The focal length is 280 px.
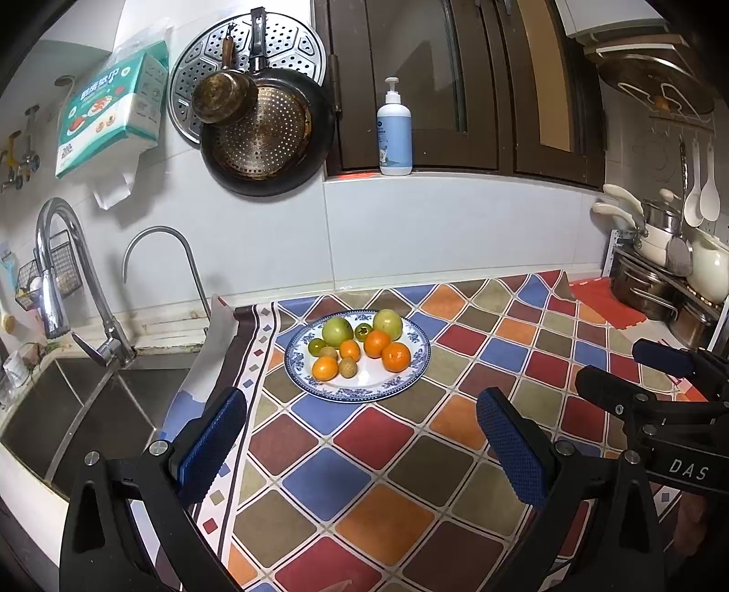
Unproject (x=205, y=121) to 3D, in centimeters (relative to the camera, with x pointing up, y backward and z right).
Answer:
(27.0, -28.8, -22.3)

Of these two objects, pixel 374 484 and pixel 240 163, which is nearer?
pixel 374 484

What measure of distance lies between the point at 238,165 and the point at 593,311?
736 millimetres

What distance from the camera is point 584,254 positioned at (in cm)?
54.2

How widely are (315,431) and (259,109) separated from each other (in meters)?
0.45

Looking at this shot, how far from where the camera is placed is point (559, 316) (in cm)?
46.6

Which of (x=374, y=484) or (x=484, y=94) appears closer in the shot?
(x=374, y=484)

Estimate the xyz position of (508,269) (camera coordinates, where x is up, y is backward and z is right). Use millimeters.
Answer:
(87, -543, 320)

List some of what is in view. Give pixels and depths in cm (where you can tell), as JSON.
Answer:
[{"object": "sink", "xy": [78, 410]}, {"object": "checkered cloth", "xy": [387, 460], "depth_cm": 26.3}, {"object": "blue-rimmed plate", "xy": [365, 392], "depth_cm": 34.3}]

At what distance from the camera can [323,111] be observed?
1.151 feet

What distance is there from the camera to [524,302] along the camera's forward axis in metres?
0.52

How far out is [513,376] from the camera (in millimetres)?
349

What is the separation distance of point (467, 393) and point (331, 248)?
333 millimetres

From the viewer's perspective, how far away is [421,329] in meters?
0.45

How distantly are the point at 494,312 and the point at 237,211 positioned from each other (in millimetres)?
513

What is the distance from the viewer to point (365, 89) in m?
0.41

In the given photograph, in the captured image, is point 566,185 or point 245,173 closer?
point 245,173

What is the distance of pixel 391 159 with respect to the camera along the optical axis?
433 millimetres
